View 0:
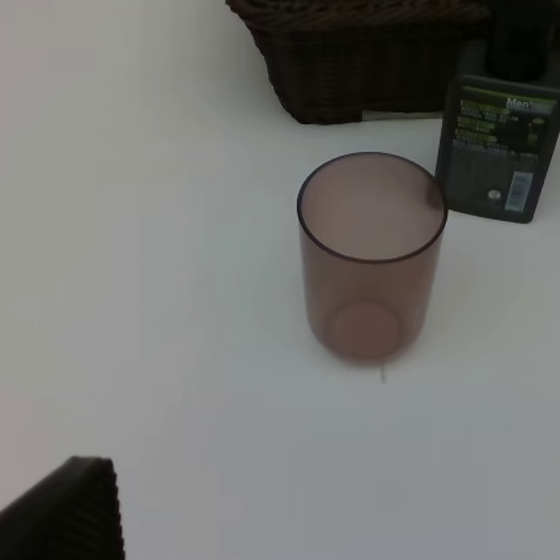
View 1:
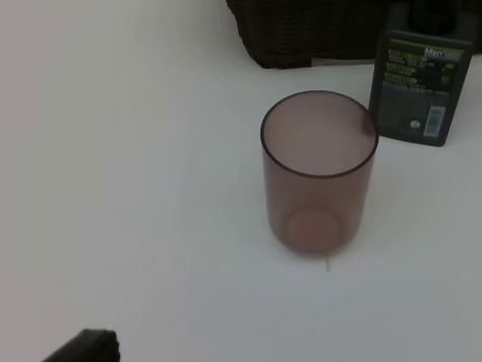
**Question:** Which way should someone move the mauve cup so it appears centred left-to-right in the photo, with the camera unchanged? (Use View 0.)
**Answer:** left

